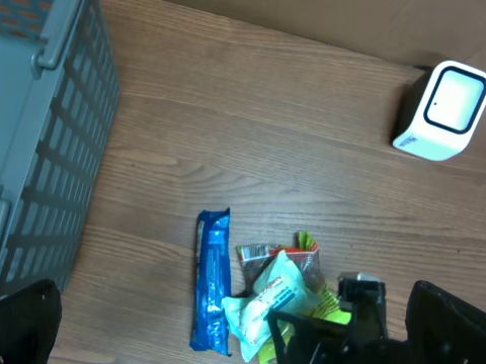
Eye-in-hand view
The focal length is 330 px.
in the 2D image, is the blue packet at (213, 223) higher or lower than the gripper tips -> In the 2D image, the blue packet at (213, 223) appears higher than the gripper tips.
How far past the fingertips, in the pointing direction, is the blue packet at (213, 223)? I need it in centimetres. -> It's 29.5cm.
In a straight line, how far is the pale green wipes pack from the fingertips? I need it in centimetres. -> 32.8cm, roughly.
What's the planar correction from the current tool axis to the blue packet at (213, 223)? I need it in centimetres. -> You'd move 2.1cm left and 16.8cm down.
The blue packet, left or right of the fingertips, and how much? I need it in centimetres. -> Looks like 2.1cm left.
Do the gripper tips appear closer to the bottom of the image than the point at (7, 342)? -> No.
